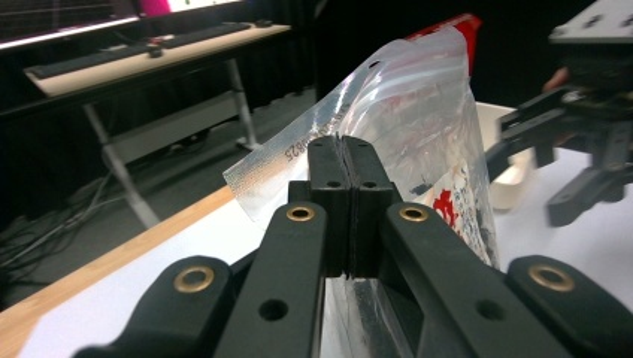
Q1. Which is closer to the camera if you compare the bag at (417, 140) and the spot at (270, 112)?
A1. The nearer one is the bag at (417, 140).

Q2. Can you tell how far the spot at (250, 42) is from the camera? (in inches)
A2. It's about 53.0 inches away.

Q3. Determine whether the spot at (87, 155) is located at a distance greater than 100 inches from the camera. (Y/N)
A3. N

